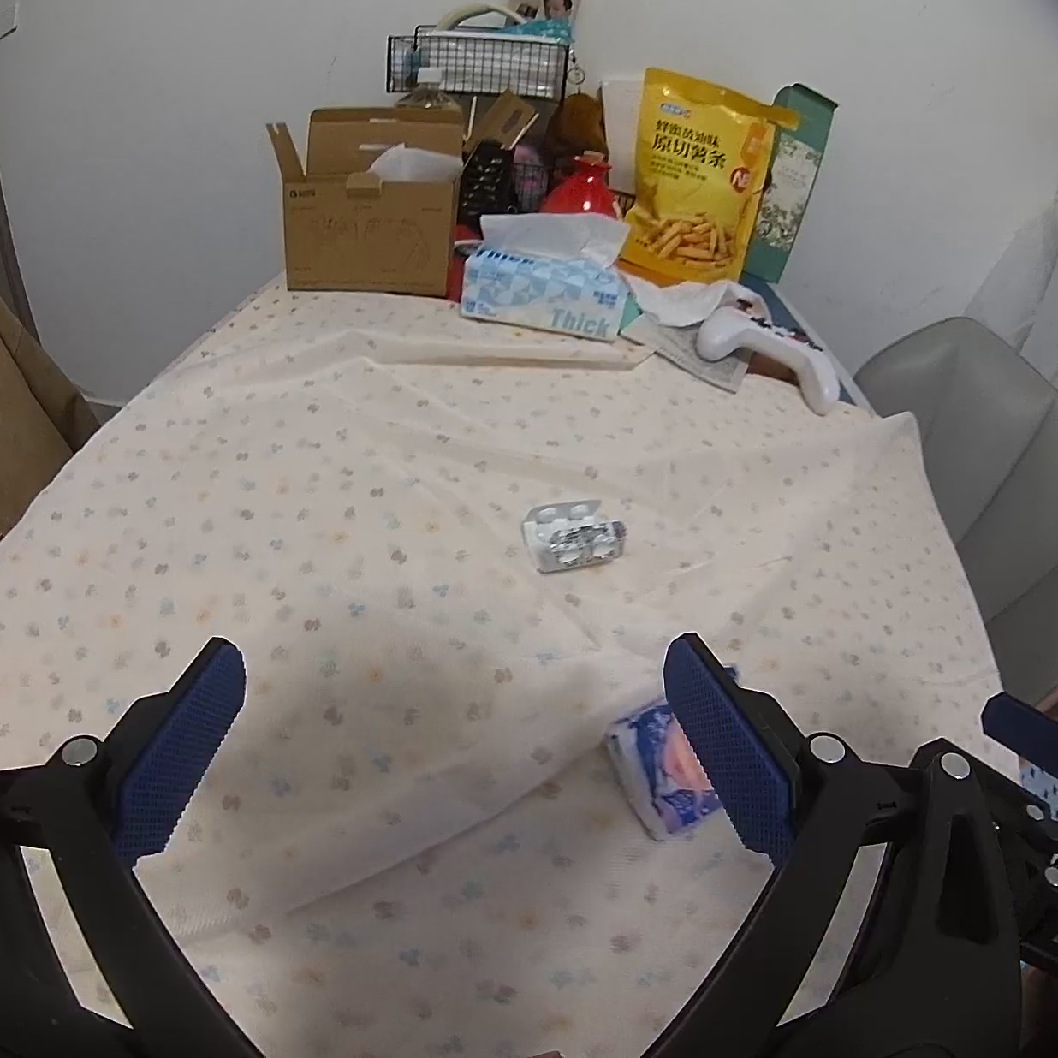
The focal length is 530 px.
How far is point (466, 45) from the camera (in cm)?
53.0
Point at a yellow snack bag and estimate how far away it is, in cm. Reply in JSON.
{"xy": [697, 177], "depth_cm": 52.9}
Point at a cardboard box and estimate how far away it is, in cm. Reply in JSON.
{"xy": [367, 228], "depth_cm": 43.4}
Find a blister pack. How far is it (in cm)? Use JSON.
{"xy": [574, 537], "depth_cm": 24.7}
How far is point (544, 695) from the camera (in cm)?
21.1
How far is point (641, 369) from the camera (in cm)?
41.4
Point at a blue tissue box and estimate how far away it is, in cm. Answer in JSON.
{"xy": [543, 288], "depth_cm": 40.9}
